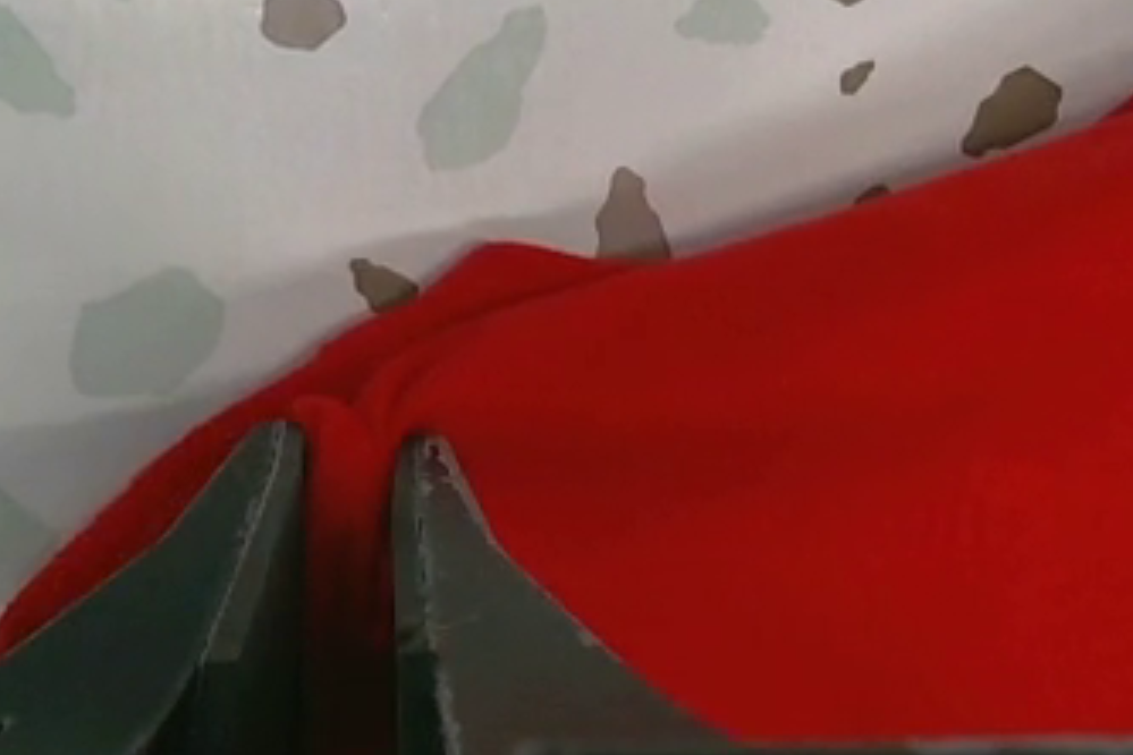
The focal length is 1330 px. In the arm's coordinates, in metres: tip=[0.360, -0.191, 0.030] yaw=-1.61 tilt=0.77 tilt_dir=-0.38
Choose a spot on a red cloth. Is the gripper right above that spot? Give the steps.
Red cloth: at (1076, 437)
Going straight down, the gripper lands at: (350, 461)
Error right in the image ≈ 0.105 m
Error up in the image ≈ -0.007 m
Image right, in the arm's axes = (cos(yaw), sin(yaw)) = (cos(-1.61), sin(-1.61)) = (-0.039, -0.999)
Image up, in the arm's axes = (-sin(yaw), cos(yaw)) = (0.999, -0.039)
Move = error right × image right + error up × image up = 0.105 × (-0.039, -0.999) + (-0.007) × (0.999, -0.039) = (-0.011, -0.105) m
Target = tip + move = (0.360, -0.191) + (-0.011, -0.105) = (0.349, -0.296) m
Length of the move = √((-0.011)² + (-0.105)²) = 0.106 m
Lined up (within 0.02 m)? 0.106 ≥ 0.02, so no
